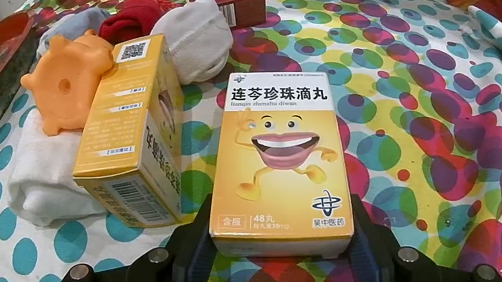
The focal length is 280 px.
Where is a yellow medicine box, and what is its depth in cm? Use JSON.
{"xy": [282, 200], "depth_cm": 9.4}
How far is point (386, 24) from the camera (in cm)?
20.8
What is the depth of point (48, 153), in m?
0.088
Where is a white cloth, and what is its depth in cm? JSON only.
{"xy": [196, 30], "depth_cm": 13.3}
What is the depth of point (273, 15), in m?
0.214
